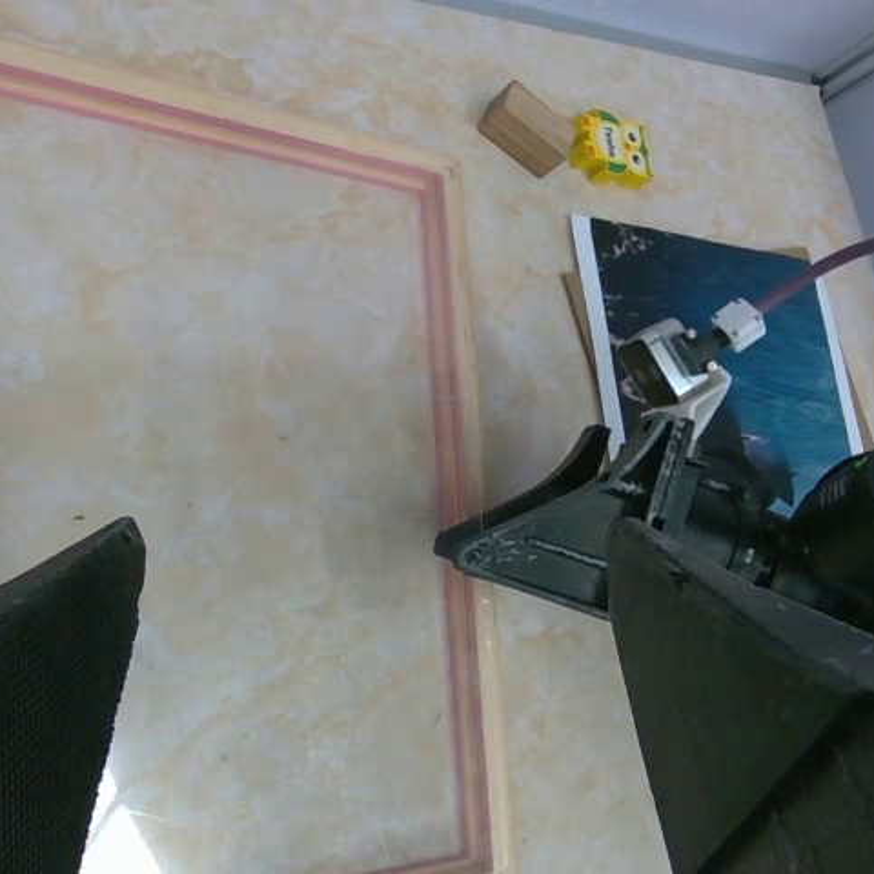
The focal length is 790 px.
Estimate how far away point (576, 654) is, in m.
0.491
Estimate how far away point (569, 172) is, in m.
0.587
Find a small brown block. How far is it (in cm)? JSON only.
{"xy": [525, 126], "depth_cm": 53.9}
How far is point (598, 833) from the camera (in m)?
0.469
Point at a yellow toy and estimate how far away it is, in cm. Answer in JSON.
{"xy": [610, 155], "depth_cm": 58.5}
